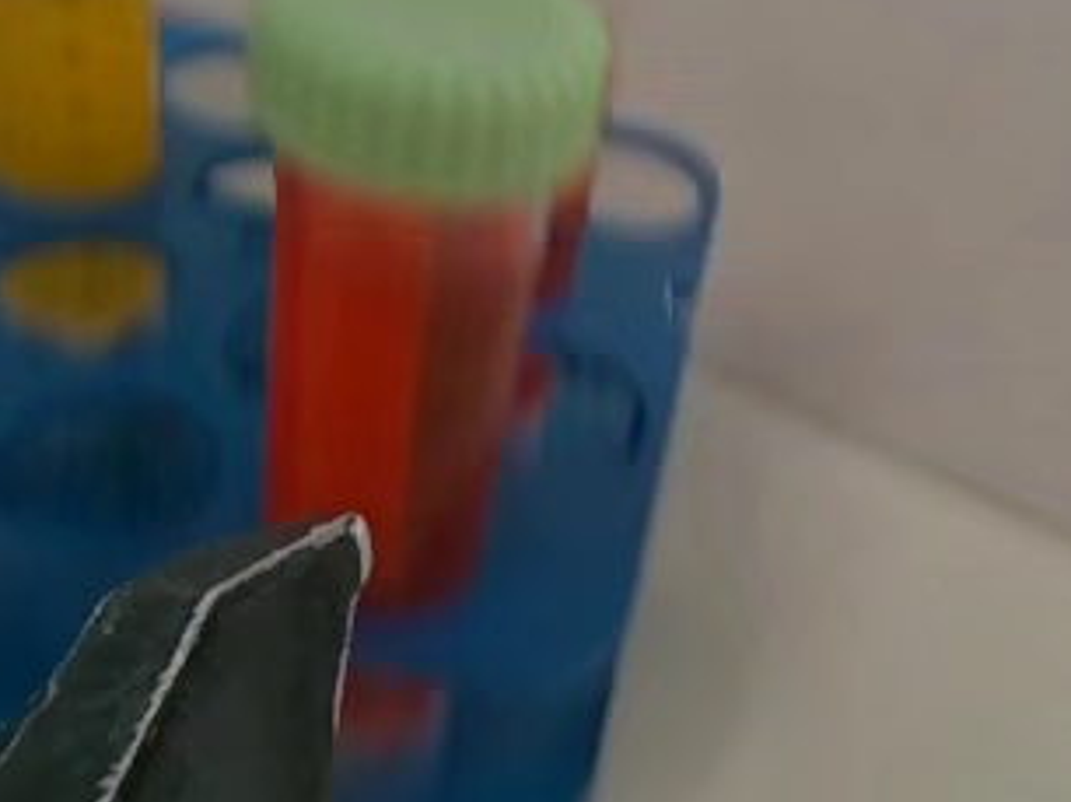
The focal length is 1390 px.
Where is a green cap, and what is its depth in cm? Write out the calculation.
Pixel: (425, 68)
Edge pixels: (252, 51), (604, 90)
Size in the image = sqrt((604 - 252)^2 + (90 - 51)^2) = 354 px
True size: about 3.3 cm
Depth = focal length * true size / size in the image = 1390 * 3.3 / 354 = 13.0 cm
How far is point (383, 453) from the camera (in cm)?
15.6
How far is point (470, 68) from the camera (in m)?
0.127
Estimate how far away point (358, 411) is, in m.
0.152
